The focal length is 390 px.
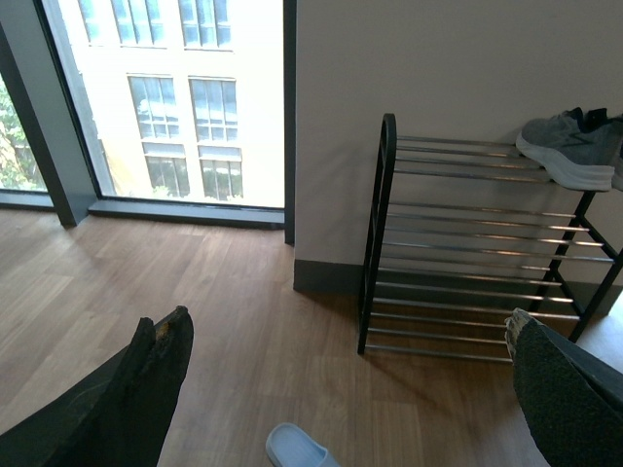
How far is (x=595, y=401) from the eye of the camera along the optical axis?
71mm

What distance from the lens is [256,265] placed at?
119.3 cm

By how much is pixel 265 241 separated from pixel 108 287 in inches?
19.36

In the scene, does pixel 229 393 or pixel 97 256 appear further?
pixel 97 256

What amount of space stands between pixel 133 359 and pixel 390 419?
795mm

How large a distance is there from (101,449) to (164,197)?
1518mm

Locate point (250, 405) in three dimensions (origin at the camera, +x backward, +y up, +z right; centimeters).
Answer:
(-79.4, -34.1, -12.4)

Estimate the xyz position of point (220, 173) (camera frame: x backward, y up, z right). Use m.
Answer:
(-1.393, 0.235, -0.325)

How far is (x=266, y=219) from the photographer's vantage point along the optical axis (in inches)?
54.44

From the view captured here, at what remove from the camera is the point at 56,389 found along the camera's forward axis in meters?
0.85

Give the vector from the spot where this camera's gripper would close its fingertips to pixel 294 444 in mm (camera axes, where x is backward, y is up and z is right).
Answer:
(-609, -356, -39)

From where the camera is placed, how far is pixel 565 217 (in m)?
0.84

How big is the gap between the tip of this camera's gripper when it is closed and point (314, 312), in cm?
93.0

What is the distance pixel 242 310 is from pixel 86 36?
0.97 m

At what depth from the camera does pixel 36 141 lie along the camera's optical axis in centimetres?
125.7

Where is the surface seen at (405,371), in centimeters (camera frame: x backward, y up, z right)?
(-86.3, -29.4, 21.0)

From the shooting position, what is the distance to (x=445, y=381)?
2.758ft

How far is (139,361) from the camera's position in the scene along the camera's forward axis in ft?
0.25

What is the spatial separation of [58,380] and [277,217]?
0.80m

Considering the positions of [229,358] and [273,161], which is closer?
[229,358]

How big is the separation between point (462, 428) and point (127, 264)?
1045 mm

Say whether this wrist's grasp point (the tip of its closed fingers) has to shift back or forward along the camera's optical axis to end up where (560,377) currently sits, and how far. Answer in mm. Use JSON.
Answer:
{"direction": "back", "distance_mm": 23}

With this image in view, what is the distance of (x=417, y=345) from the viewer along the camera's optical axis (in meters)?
0.91

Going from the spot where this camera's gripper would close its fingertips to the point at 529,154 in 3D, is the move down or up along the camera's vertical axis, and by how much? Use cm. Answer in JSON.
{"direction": "up", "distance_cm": 17.2}
